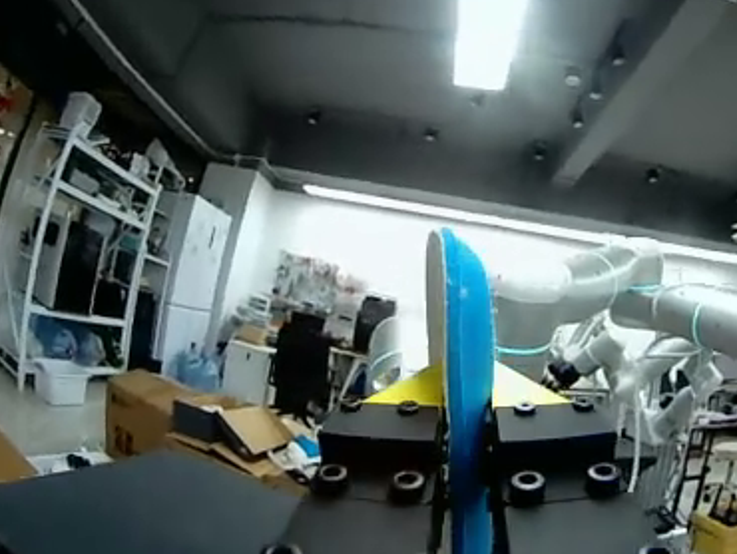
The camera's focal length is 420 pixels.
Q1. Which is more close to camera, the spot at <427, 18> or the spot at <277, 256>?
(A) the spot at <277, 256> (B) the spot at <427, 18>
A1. (B) the spot at <427, 18>

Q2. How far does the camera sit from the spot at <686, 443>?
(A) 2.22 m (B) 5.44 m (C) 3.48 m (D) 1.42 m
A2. (D) 1.42 m

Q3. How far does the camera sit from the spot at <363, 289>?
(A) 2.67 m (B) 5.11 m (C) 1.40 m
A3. (B) 5.11 m

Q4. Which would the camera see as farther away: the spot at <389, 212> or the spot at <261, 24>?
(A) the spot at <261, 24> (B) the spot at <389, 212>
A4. (B) the spot at <389, 212>

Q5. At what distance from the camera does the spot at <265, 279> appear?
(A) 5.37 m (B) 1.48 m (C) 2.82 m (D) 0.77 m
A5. (A) 5.37 m

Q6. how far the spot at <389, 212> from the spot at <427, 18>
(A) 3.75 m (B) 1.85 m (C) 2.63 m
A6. (C) 2.63 m

